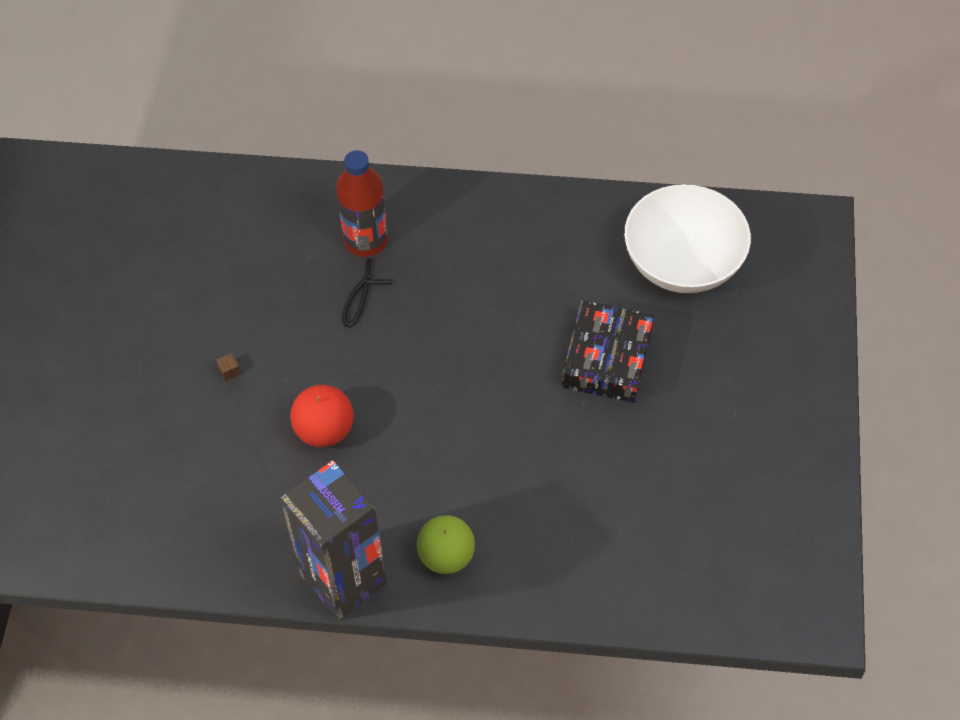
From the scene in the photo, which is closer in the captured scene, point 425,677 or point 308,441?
point 308,441

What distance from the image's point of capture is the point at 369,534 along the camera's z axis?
1780 millimetres

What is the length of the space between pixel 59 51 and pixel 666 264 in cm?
175.1

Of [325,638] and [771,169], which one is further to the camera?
[771,169]

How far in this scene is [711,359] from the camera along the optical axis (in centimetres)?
206.7

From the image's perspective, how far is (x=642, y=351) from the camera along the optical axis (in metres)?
2.030

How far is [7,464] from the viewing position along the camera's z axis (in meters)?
2.002

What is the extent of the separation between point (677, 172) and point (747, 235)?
1.128 metres

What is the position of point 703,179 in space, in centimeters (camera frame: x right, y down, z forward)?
(43.6, -35.2, 319.2)

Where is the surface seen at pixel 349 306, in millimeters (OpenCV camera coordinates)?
(-169, -69, 2113)

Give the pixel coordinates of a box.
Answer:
(335,539)

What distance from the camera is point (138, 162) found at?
2244 mm

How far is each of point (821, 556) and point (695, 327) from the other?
34.4 cm

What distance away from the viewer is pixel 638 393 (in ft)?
6.702

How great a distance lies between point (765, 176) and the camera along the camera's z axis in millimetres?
3194

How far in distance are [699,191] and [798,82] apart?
4.204 ft

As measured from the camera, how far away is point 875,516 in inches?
110.63

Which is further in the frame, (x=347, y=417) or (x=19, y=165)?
(x=19, y=165)
